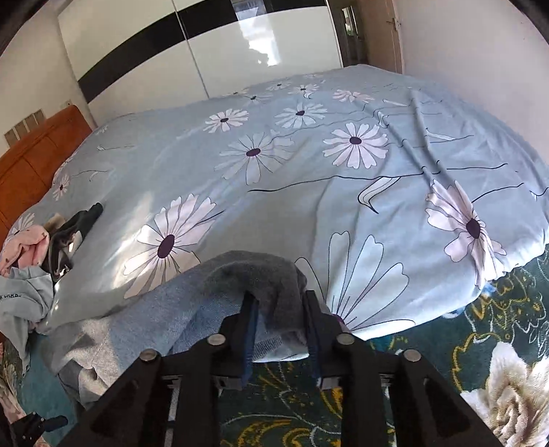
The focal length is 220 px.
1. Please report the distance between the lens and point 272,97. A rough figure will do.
about 83 cm
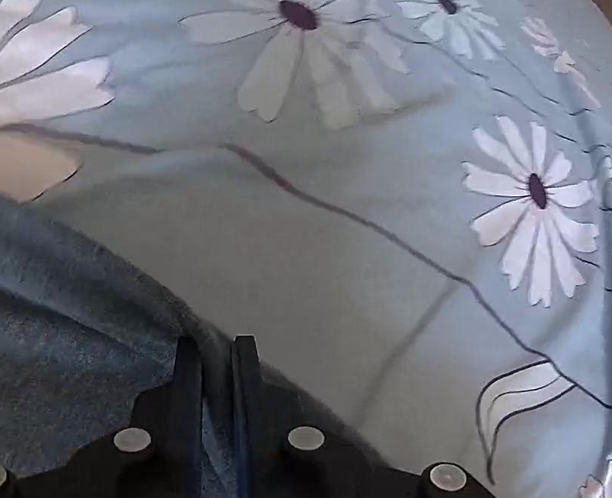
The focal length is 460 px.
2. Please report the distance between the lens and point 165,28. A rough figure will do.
about 25 cm
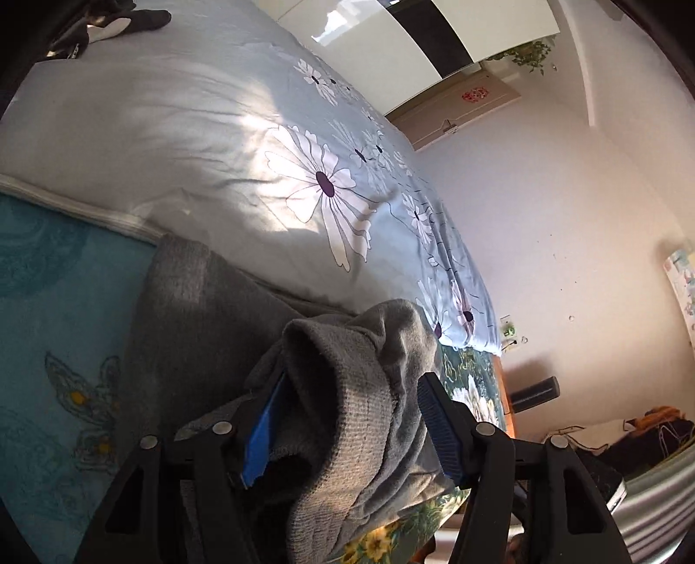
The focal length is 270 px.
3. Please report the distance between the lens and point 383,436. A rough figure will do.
about 10 cm
